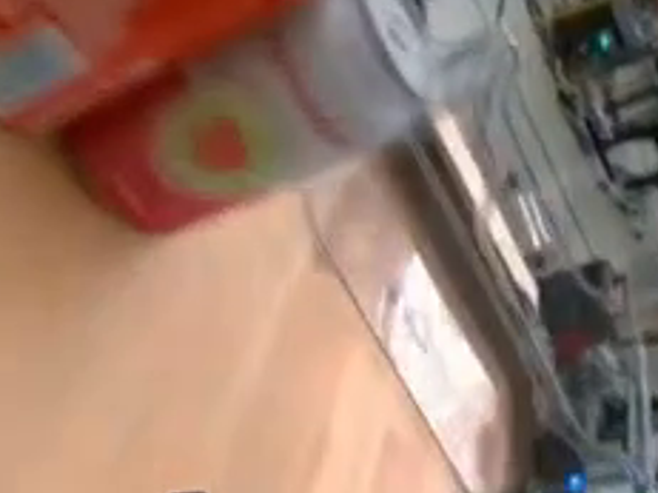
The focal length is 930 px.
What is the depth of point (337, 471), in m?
0.431
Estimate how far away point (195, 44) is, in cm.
26.4
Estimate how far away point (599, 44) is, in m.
4.135
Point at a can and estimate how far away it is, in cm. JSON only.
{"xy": [314, 92], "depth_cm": 28.5}
